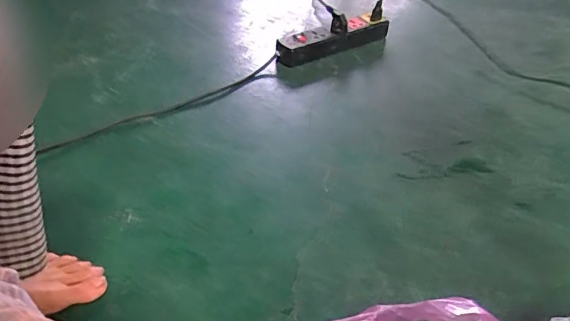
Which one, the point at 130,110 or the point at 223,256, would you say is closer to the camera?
the point at 223,256

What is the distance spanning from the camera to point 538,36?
1.129 metres

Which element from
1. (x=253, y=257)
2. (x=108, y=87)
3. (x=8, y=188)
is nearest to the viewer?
(x=8, y=188)

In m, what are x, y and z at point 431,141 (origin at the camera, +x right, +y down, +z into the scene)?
(0.247, -0.031, 0.795)

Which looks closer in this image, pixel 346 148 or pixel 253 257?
pixel 253 257

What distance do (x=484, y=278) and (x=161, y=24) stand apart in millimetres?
858

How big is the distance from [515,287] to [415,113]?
37.3cm

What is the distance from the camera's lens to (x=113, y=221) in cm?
63.7

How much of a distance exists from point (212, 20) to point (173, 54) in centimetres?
19.5

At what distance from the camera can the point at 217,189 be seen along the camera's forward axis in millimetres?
686

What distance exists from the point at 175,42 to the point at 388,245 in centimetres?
64.1

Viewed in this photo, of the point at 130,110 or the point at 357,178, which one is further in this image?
the point at 130,110

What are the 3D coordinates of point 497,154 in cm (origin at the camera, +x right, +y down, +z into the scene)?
(34.7, -0.9, 76.9)

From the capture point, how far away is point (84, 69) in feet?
3.107

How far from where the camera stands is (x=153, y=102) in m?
0.845

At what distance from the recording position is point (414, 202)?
68.3 centimetres

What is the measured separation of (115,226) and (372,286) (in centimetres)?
35.0

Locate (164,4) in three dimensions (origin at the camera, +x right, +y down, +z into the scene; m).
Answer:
(-0.295, -0.380, 1.153)

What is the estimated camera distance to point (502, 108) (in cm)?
86.2

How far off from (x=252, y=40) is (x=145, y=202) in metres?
0.530

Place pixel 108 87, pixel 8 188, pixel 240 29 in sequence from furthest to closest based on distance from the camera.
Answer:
pixel 240 29, pixel 108 87, pixel 8 188

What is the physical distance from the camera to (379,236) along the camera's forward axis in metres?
0.627

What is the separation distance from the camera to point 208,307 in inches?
21.22
